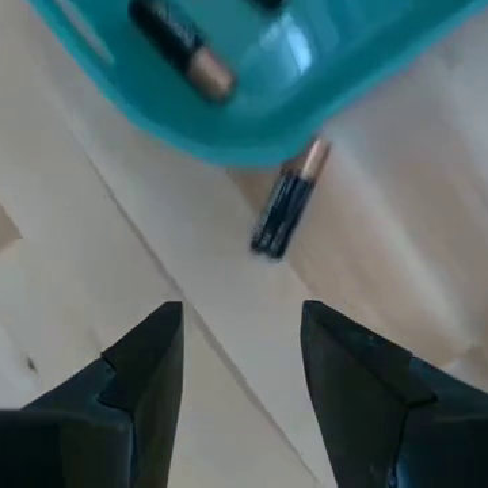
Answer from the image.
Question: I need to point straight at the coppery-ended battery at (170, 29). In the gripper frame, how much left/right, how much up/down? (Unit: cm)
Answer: 2.2 cm to the left, 7.5 cm up

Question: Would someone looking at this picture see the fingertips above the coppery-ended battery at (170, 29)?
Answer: no

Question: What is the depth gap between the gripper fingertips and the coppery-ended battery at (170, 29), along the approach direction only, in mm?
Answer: around 85 mm

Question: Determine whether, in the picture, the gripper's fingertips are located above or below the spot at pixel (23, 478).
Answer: above

